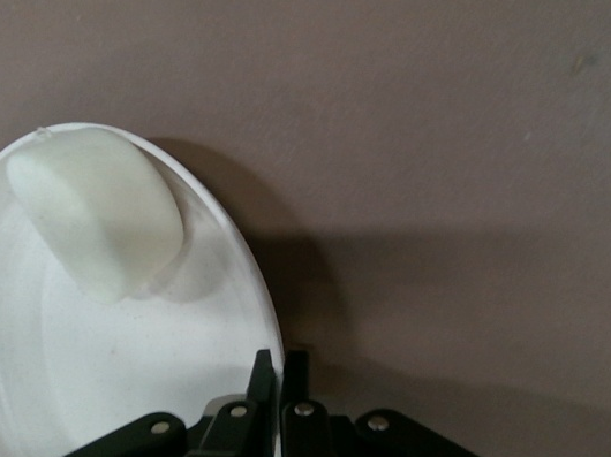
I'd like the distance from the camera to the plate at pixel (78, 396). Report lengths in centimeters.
20.0 cm
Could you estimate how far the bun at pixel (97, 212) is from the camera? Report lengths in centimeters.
13.9 cm
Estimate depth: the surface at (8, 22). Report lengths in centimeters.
22.2 cm
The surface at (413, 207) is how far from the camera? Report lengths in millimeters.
149 mm
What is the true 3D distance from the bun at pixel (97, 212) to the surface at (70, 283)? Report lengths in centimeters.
7.5 cm
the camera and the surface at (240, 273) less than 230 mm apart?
yes
